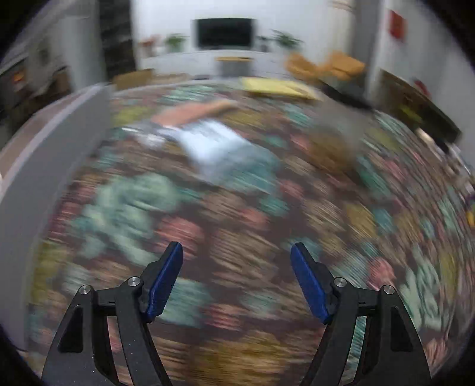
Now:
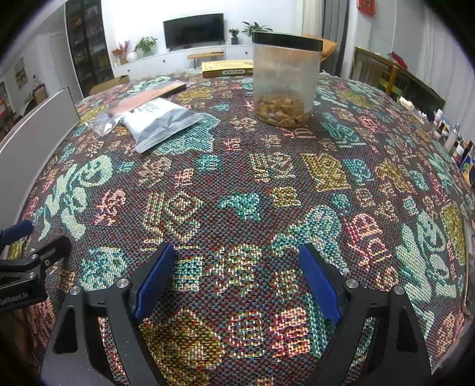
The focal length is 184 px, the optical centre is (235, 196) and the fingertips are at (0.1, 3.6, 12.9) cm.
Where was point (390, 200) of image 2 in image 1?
[403, 248]
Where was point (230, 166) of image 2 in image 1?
[290, 211]
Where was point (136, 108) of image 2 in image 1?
[186, 124]
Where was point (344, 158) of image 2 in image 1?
[374, 208]
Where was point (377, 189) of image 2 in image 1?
[395, 239]
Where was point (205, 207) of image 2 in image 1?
[271, 247]
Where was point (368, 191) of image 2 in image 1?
[388, 240]
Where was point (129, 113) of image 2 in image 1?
[178, 128]
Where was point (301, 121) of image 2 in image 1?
[345, 168]
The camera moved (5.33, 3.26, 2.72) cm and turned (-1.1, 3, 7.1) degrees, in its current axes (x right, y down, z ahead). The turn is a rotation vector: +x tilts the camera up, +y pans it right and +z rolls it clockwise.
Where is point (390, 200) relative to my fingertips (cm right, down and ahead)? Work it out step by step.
Same point in image 1: (403, 248)
Lens distortion: too large to triangulate
Estimated depth ≈ 13.7 cm
Right of the camera ≈ 15.8 cm
Down from the camera ≈ 0.4 cm
From the fingertips = (right, down, depth) − fingertips = (15.8, 0.4, 13.7) − (0.1, 3.6, 12.9) = (15.7, -3.2, 0.8) cm
Is that point where the fingertips would close? no
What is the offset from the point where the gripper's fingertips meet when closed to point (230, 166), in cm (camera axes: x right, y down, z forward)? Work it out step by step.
Same point in image 1: (290, 211)
Lens distortion: small
With the camera's turn undone = (290, 211) rotated by (1.1, -3, -7.1) degrees = (281, 201)
Parallax in x = 281 − 230 = 51 px
Pixels from centre = 281 − 235 = 46 px
Depth = (focal length × move right − pixels from centre × move ahead) / parallax = (184 × 5.33 − 46 × 2.72) / 51 = (980.72 − 125.12) / 51 = 855.6 / 51 = 16.8 cm
Right of the camera = (x − centre x) × depth / focal length = (230 − 235) × 16.8 / 184 = -0.5 cm
Down from the camera = (y − centre y) × depth / focal length = (166 − 196) × 16.8 / 184 = -2.7 cm
From the fingertips = (right, down, depth) − fingertips = (-0.5, -2.7, 16.8) − (0.1, 3.6, 12.9) = (-0.6, -6.3, 3.9) cm
Is that point where the fingertips would close? no
